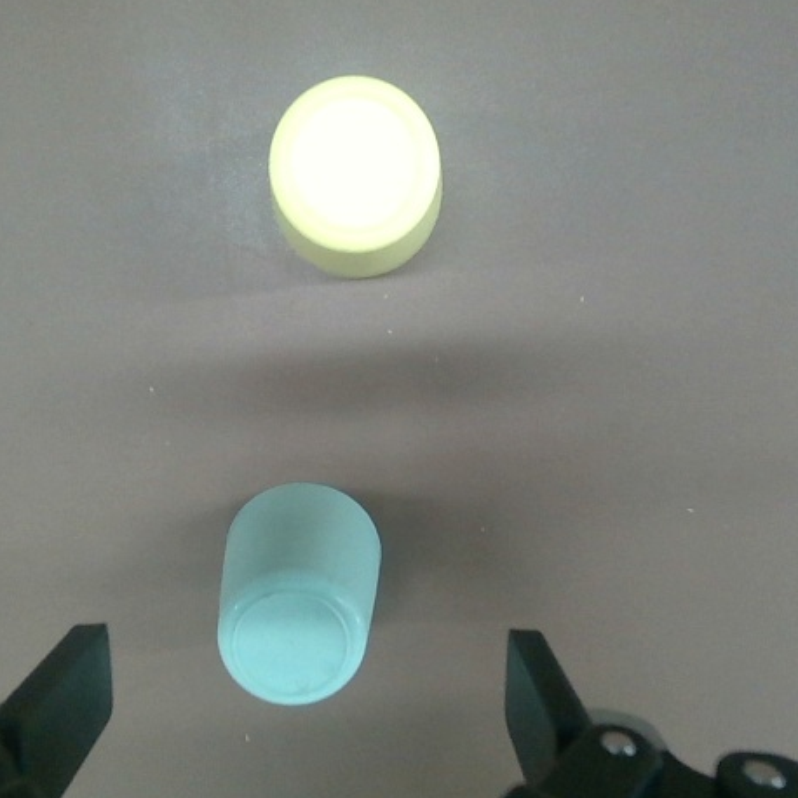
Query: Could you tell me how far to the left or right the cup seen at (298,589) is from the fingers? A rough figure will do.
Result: Left by 1 cm.
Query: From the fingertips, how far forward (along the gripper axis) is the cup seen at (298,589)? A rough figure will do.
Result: Around 8 cm.
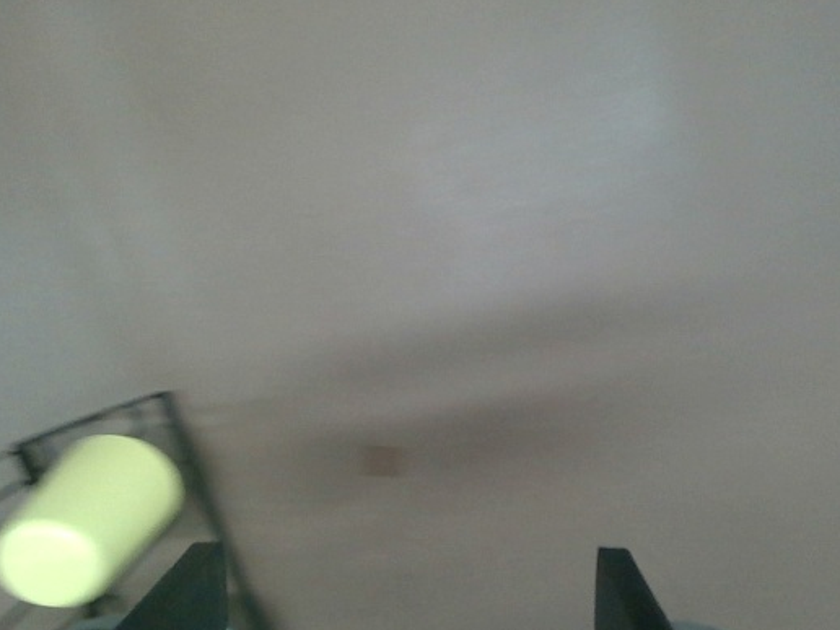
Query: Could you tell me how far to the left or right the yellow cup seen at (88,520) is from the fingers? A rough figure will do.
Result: Left by 19 cm.
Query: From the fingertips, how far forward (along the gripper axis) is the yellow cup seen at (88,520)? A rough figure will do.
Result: Around 17 cm.
